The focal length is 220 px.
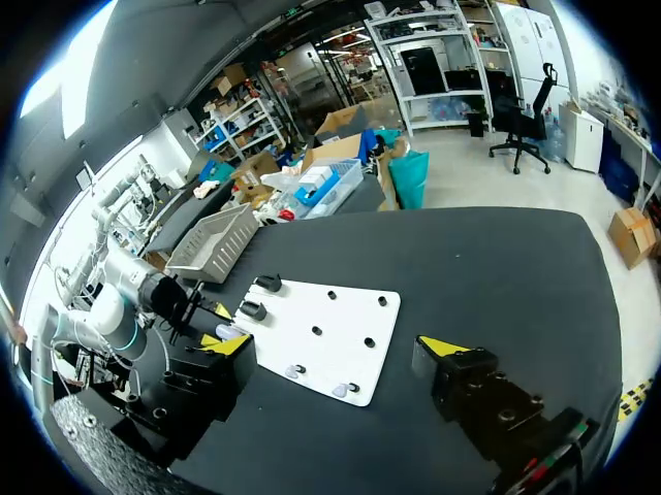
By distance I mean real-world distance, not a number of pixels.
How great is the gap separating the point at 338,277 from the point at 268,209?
2.427 feet

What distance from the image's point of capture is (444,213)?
0.36 meters

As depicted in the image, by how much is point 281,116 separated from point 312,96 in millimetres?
881

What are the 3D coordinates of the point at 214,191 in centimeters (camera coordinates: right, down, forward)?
(-91.2, -51.3, 141.0)

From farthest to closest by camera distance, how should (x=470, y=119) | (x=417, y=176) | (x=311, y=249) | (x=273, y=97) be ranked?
(x=273, y=97)
(x=470, y=119)
(x=417, y=176)
(x=311, y=249)

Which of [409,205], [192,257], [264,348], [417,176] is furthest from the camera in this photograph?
[409,205]

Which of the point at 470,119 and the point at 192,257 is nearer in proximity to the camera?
the point at 192,257

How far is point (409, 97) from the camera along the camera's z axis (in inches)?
83.76

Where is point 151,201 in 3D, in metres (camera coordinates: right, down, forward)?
(-1.773, -0.555, 1.493)

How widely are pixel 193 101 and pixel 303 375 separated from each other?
5683 mm

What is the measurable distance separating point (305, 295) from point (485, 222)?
33.6 centimetres

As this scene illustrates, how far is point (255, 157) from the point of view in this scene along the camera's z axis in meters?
2.70

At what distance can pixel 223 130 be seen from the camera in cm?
321.2

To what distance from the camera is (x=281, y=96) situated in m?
2.65

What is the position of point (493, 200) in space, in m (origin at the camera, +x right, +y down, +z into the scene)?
(1.181, -0.438, 1.273)

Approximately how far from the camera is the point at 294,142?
3261 mm

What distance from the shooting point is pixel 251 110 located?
2923 mm

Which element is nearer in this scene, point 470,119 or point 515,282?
point 515,282

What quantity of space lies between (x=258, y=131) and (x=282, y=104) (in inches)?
29.27

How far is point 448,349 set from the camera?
78mm

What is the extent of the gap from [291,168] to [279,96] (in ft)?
8.10

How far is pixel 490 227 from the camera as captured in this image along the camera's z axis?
29.7cm

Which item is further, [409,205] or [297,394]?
[409,205]
